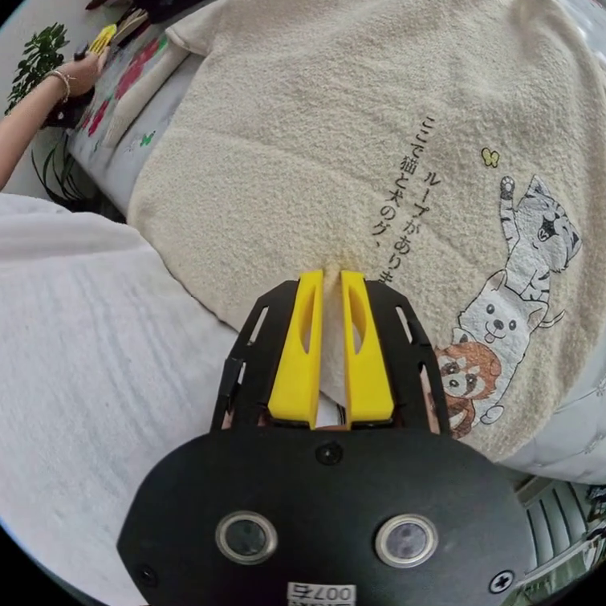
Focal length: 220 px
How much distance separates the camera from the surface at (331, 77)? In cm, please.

13.8 cm

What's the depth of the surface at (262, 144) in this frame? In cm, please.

17.5 cm

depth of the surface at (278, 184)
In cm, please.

17.4 cm

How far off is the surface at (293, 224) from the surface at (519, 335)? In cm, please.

20.4 cm

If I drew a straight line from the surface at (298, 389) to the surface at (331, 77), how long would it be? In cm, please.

24.1 cm

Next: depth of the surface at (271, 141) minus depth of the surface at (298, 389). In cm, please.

10.3 cm

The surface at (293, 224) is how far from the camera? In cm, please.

17.5 cm

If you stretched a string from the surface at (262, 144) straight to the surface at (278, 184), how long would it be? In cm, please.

4.9 cm

